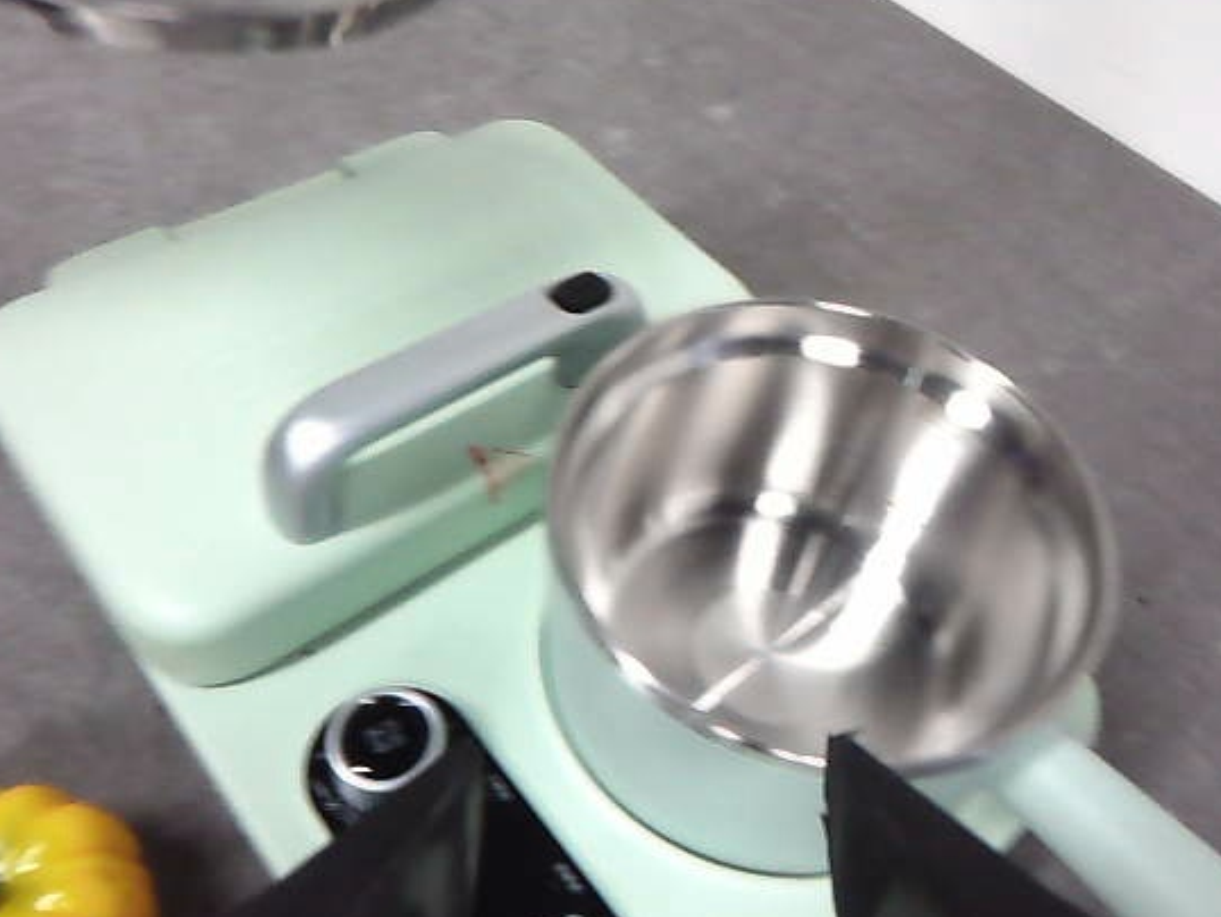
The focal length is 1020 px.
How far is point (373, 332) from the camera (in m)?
0.37
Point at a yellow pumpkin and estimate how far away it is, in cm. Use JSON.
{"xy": [30, 893], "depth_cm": 28.5}
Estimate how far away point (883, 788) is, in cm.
10.5
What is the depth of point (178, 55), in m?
0.60
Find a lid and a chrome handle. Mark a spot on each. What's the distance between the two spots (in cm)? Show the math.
Lid: at (137, 384), depth ≈ 34.6 cm
Chrome handle: at (570, 321), depth ≈ 33.2 cm
Offset across the image ≈ 14.8 cm
Depth offset = 34.6 - 33.2 = 1.4 cm
Distance = √(offset across the image² + depth offset²) = √(14.8² + 1.4²) = 14.9 cm
